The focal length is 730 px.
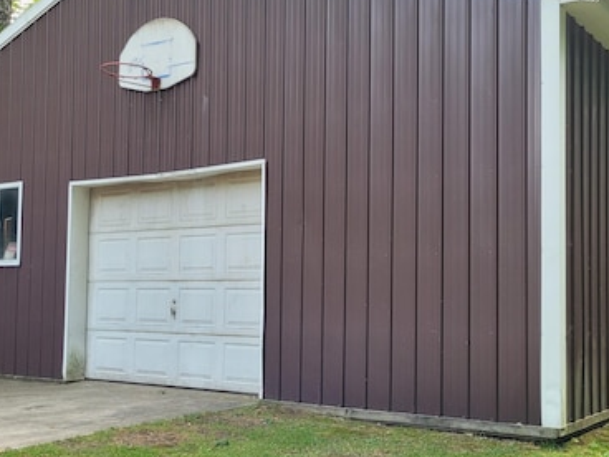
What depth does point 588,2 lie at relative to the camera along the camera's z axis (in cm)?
517

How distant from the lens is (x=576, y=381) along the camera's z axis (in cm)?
518

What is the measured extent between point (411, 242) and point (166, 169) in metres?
3.03

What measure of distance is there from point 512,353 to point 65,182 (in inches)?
220

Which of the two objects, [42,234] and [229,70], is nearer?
[229,70]

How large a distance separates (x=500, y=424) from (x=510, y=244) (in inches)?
51.4

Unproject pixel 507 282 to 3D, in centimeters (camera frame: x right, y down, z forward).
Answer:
(148, 39, 520)

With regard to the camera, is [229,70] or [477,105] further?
[229,70]

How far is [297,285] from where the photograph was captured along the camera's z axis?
6405 millimetres

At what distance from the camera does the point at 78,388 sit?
25.3 ft

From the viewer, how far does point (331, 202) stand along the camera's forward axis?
6262mm

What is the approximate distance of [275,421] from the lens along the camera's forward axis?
563 centimetres

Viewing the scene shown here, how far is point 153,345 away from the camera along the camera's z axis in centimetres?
783

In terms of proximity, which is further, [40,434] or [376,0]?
[376,0]

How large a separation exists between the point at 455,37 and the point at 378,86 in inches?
29.7

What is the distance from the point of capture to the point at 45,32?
9.03 meters

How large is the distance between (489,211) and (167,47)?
13.3 ft

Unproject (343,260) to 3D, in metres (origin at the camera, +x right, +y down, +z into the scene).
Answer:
(0.33, 0.28, 6.11)

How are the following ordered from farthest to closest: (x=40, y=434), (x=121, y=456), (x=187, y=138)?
(x=187, y=138)
(x=40, y=434)
(x=121, y=456)

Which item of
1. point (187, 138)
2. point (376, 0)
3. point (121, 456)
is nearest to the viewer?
point (121, 456)

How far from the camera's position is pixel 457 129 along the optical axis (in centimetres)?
558

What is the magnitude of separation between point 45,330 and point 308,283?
373 centimetres

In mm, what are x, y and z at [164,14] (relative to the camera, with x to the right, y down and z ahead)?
(-1449, -2225, 7878)
